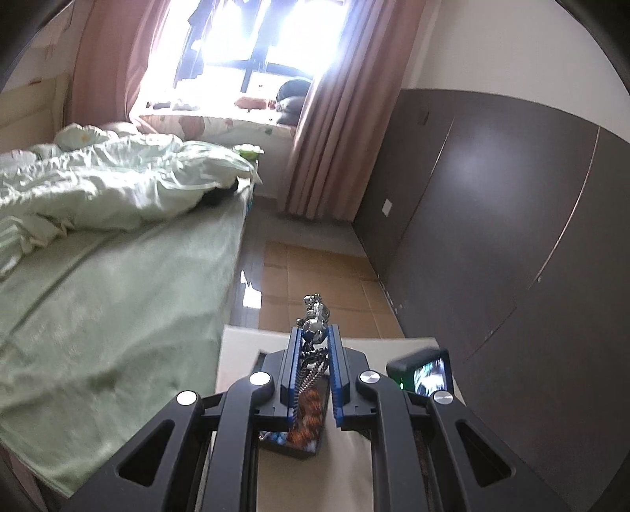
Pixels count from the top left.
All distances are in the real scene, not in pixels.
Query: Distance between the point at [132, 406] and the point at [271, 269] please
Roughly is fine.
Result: 1052 millimetres
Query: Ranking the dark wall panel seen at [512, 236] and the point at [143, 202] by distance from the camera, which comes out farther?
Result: the dark wall panel seen at [512, 236]
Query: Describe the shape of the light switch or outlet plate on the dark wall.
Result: It is a small, flat rectangle.
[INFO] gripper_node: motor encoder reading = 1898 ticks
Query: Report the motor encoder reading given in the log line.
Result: 1898 ticks
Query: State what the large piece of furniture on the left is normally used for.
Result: Sleeping or resting
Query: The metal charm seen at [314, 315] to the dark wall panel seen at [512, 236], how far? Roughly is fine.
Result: 806 millimetres
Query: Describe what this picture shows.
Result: A dark gripper holds a shiny silver object with a chain over a pale tabletop in a bedroom with a bed, pink curtains and a bright window.
